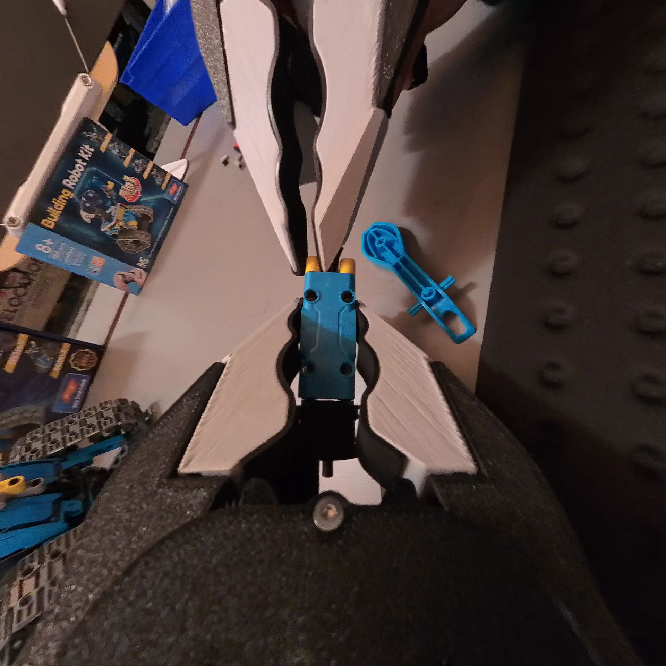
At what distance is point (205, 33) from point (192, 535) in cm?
16.6

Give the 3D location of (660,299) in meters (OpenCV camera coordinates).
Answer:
(0.106, -0.011, 0.091)

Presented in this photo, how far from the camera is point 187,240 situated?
37.1 centimetres

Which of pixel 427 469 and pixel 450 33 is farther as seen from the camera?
pixel 450 33

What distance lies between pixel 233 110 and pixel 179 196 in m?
0.381

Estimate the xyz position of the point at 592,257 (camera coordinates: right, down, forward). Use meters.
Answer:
(0.097, -0.028, 0.104)

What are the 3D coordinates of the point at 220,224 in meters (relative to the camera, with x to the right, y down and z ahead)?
(-0.133, -0.128, 0.330)

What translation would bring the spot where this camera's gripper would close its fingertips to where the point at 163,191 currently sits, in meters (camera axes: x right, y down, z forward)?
(-0.249, -0.192, 0.257)

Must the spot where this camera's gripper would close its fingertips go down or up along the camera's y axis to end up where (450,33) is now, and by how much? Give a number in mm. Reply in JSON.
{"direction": "up", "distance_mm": 209}

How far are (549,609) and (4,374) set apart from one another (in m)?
0.518

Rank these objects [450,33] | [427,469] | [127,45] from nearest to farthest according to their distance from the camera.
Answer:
1. [427,469]
2. [450,33]
3. [127,45]

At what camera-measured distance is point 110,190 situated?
1.216ft

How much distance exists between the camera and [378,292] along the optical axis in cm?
17.7

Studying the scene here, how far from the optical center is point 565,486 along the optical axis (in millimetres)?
90

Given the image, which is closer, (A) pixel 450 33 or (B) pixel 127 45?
(A) pixel 450 33

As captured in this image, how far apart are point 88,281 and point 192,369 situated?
3997 millimetres

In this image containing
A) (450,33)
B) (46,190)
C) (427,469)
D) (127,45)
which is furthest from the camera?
(127,45)

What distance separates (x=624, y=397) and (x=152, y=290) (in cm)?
45.9

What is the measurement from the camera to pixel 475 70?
0.607ft

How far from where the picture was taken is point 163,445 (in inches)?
2.66

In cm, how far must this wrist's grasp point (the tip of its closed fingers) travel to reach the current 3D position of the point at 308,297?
2.8

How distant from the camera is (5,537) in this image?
0.541 feet

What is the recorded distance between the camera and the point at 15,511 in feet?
0.572

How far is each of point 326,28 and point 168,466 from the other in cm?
14.0

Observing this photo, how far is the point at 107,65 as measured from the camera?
1.164 ft

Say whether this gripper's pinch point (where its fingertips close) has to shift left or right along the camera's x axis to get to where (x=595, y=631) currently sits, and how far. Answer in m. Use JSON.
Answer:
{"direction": "right", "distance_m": 0.039}

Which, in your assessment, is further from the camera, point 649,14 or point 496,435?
point 649,14
